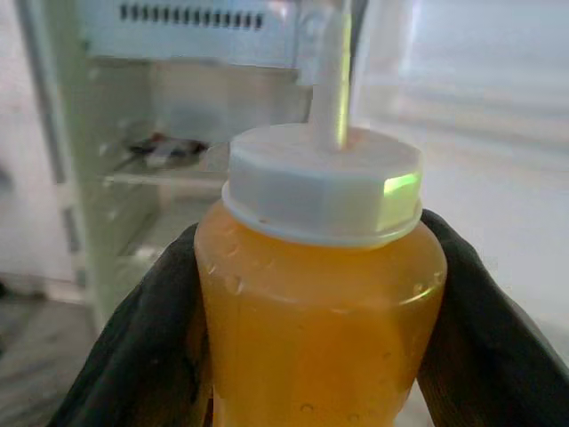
(1) Point [192, 366] is how far from the orange squeeze bottle at [321, 311]?
Solution: roughly 1.0 inches
(2) Compared with point [425, 22], is the orange squeeze bottle at [321, 311] farther from the camera? (Y/N)
Solution: N
(3) Which has more distance from the camera: point [85, 229] or point [357, 260]?
Solution: point [85, 229]
(4) Give me the range from the camera to point [152, 127].
Solution: roughly 32.2 inches
(5) camera distance: point [372, 266] less than point [56, 50]? (Y/N)
Solution: Y
